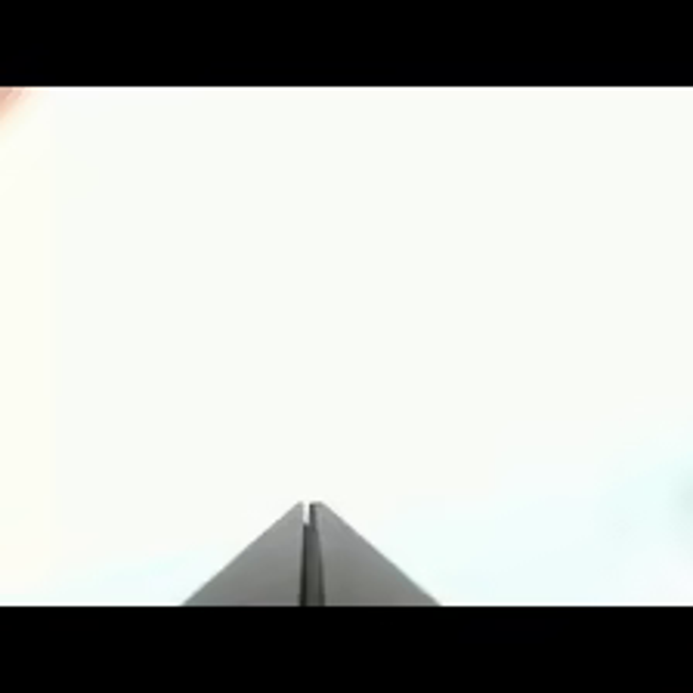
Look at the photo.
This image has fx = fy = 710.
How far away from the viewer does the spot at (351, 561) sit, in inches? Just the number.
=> 5.9
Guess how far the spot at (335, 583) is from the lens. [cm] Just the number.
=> 14.4
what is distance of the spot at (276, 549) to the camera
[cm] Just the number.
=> 15.8
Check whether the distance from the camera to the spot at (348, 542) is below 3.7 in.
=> no
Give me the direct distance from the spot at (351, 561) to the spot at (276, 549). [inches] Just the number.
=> 0.7
